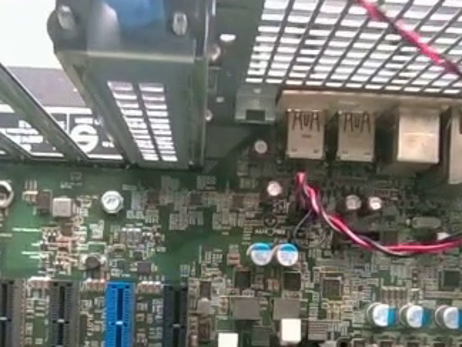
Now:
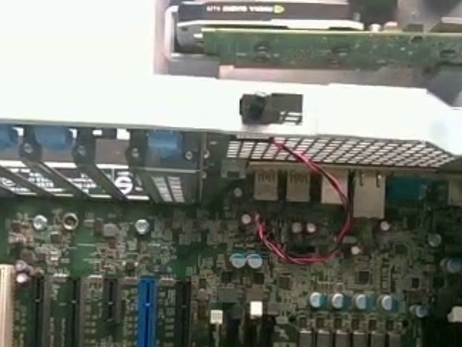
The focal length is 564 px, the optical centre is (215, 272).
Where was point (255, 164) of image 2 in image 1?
[292, 96]
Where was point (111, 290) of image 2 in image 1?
[63, 300]
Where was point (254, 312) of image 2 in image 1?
[287, 334]
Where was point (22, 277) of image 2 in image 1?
out of view
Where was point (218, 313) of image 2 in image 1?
[231, 337]
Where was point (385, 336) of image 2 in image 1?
out of view
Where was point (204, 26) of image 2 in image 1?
out of view
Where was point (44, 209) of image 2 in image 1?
out of view
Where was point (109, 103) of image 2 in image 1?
out of view
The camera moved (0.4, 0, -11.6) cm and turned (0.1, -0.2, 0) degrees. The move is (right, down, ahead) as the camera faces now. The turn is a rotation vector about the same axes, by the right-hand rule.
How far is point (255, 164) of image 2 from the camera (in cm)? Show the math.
Match in image 1: (292, 96)
Lens distortion: small
Corrected for the turn = (292, 96) rotated by (-0.1, 0.2, 0) degrees = (294, 97)
Disparity in y = 97 - 164 = -67 px
Pixels from centre = 97 - 272 = -175 px
Depth = (focal length * move down - pixels from centre * move ahead) / disparity = (564 * 0 - (-175) * (-11.6)) / (-67) = (0 - 2030) / (-67) = -2030 / (-67) = 30.3 cm
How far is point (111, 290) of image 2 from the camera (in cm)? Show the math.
Match in image 1: (63, 300)
Lens distortion: small
Corrected for the turn = (63, 300) rotated by (-0.1, 0.2, 0) degrees = (65, 301)
Disparity in x = 65 - 111 = -46 px
Pixels from centre = 65 - 215 = -150 px
Depth = (focal length * move right - pixels from centre * move ahead) / disparity = (564 * 0.4 - (-150) * (-11.6)) / (-46) = (225.6 - 1740) / (-46) = -1514.4 / (-46) = 32.9 cm
